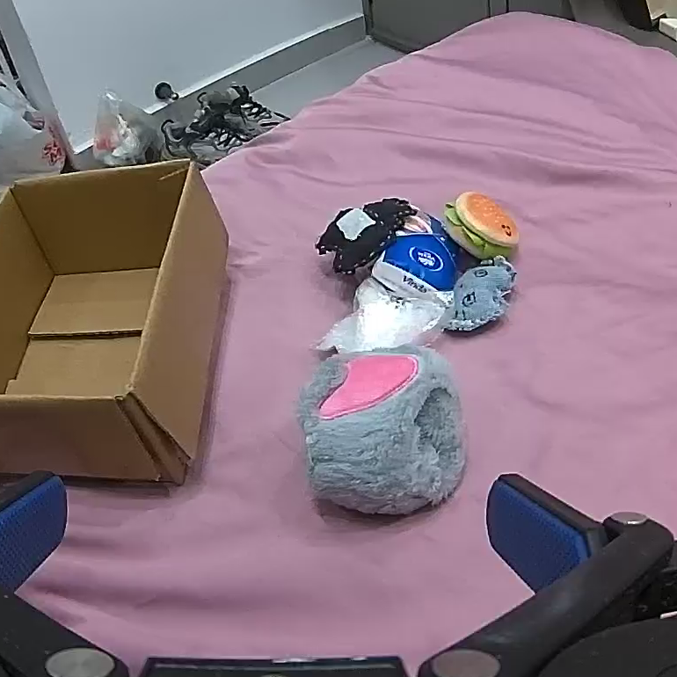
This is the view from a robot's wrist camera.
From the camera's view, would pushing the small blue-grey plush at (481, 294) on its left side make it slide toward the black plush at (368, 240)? No.
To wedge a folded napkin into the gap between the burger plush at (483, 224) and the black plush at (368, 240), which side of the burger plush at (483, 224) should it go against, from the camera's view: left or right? Left.
